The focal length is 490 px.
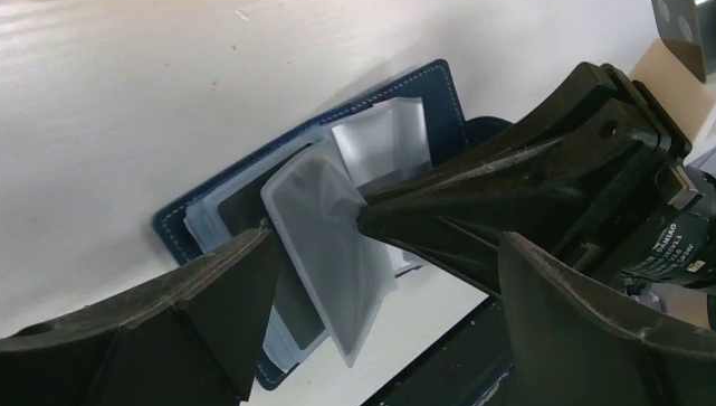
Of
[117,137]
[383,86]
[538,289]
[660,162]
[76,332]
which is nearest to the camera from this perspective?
[76,332]

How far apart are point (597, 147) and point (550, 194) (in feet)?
0.083

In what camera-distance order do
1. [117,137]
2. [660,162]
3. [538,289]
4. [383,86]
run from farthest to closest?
1. [383,86]
2. [117,137]
3. [660,162]
4. [538,289]

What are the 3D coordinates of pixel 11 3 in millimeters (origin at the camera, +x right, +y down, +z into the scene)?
(-110, -64, 162)

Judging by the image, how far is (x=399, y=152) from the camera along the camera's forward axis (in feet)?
0.806

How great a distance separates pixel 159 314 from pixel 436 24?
236mm

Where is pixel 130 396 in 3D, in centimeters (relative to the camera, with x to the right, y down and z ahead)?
(-3.3, 2.8, 7.5)

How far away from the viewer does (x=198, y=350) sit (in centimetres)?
9.7

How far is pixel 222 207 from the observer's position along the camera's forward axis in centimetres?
20.3

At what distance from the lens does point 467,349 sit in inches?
13.30

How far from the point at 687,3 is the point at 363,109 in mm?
143

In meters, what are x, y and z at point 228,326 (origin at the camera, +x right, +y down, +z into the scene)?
(-0.028, 0.027, 0.112)

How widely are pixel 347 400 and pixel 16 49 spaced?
22.5 cm

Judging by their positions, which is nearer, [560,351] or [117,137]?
[560,351]

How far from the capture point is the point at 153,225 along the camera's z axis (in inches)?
7.82

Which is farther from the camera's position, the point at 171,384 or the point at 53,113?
the point at 53,113

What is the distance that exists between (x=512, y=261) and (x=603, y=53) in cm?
34.9

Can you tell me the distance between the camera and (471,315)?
0.341 m

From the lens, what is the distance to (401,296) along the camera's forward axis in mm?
293

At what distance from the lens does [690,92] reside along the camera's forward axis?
0.554 ft

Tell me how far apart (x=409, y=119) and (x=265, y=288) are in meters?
0.132

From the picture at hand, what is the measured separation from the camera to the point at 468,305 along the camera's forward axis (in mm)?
334

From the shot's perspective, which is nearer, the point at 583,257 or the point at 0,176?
the point at 0,176
